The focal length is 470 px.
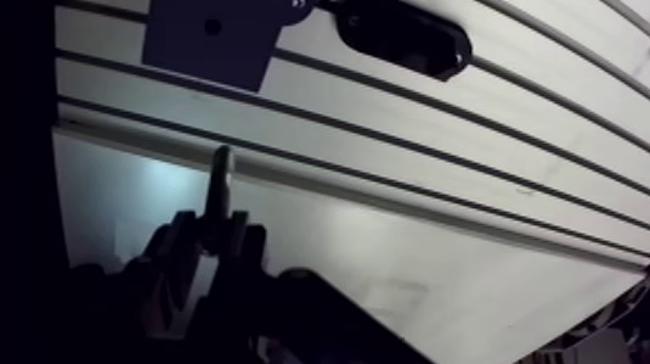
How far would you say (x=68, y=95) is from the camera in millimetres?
356

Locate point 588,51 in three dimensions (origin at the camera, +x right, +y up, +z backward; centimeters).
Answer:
(22.2, 10.8, -33.4)

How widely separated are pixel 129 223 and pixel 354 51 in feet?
1.00

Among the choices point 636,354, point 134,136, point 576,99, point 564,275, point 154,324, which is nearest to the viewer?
point 154,324

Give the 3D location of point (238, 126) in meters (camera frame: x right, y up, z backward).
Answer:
(-0.073, 0.047, -0.390)

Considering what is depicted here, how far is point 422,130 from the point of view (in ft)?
1.29

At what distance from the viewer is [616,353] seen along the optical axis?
2943 mm

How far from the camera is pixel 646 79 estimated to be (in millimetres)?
341

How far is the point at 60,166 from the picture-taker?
40.0cm

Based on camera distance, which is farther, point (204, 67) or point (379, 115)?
point (379, 115)

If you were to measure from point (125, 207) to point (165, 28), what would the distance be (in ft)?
0.87

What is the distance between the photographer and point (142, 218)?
465 millimetres

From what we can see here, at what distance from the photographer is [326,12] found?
31.3 centimetres

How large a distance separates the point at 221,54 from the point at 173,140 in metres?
0.17

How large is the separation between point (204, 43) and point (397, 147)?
0.702 feet

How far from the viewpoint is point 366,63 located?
345mm

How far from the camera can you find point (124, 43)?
0.32 metres

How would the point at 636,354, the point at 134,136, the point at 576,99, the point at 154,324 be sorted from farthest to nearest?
the point at 636,354 → the point at 134,136 → the point at 576,99 → the point at 154,324

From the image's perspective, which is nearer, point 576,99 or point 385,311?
point 576,99

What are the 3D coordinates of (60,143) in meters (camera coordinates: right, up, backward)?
(-0.243, 0.036, -0.378)

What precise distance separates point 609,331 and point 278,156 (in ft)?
12.36

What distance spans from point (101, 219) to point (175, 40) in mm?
297
